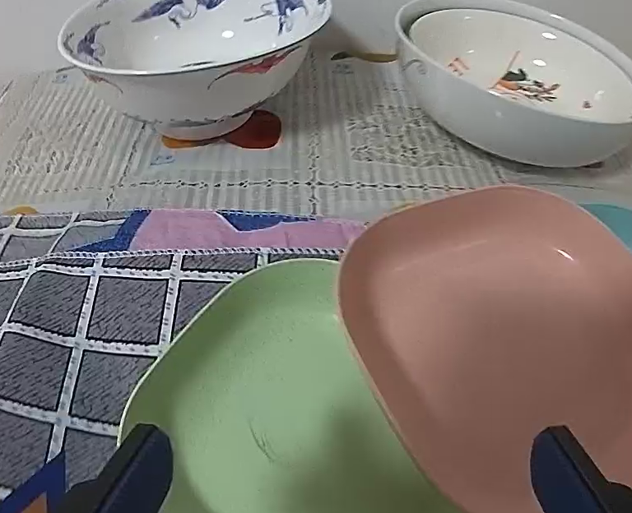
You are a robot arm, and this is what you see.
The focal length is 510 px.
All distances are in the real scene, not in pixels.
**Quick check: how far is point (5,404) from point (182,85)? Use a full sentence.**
The actual distance between point (5,404) and point (182,85) is close to 7.1 inches.

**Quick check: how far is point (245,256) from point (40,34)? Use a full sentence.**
The actual distance between point (245,256) and point (40,34) is close to 13.0 inches.

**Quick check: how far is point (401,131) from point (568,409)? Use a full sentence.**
The actual distance between point (401,131) and point (568,409) is close to 9.1 inches.

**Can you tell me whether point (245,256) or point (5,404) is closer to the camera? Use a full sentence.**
Of the two, point (245,256) and point (5,404), the one nearest the camera is point (5,404).

